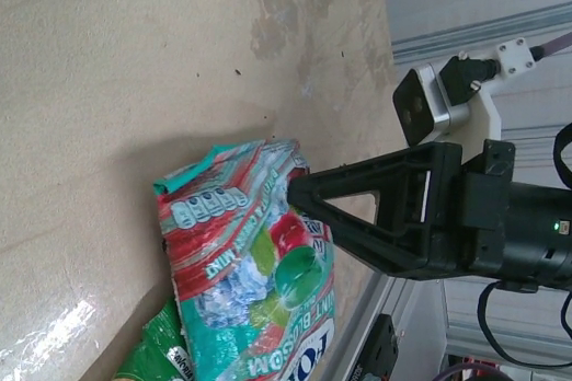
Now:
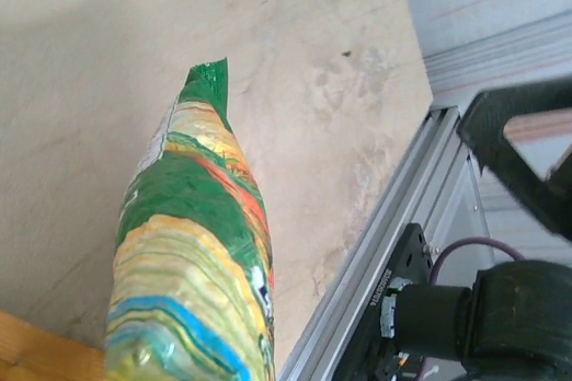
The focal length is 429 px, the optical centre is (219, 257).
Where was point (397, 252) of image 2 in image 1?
[367, 348]
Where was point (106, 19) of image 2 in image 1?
[127, 200]
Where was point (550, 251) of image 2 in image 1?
[497, 324]
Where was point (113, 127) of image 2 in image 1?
[125, 311]
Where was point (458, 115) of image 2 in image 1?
hidden
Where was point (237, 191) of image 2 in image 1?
moved
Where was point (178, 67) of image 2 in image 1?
hidden
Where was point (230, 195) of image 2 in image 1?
moved
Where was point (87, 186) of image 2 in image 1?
[95, 380]
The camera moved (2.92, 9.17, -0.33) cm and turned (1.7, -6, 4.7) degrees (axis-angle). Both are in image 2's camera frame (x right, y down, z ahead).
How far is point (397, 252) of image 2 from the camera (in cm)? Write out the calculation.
Match in image 1: (367, 348)
Lens distortion: small
Corrected for the turn = (367, 348) rotated by (-1.7, 6, -4.7) degrees = (429, 351)
Shift in y = 351 - 252 = 99 px
Pixels from centre = 351 - 257 = 94 px
Depth = (focal length * move down - pixels from centre * move ahead) / shift = (429 * 9.17 - 94 * (-0.33)) / 99 = (3933.93 - (-31.02)) / 99 = 3964.95 / 99 = 40.0 cm
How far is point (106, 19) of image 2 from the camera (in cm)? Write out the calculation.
Match in image 1: (127, 200)
Lens distortion: small
Corrected for the turn = (127, 200) rotated by (-1.7, 6, -4.7) degrees = (170, 220)
Shift in y = 220 - 19 = 201 px
Pixels from centre = 220 - 257 = -37 px
Depth = (focal length * move down - pixels from centre * move ahead) / shift = (429 * 9.17 - (-37) * (-0.33)) / 201 = (3933.93 - 12.21) / 201 = 3921.72 / 201 = 19.5 cm
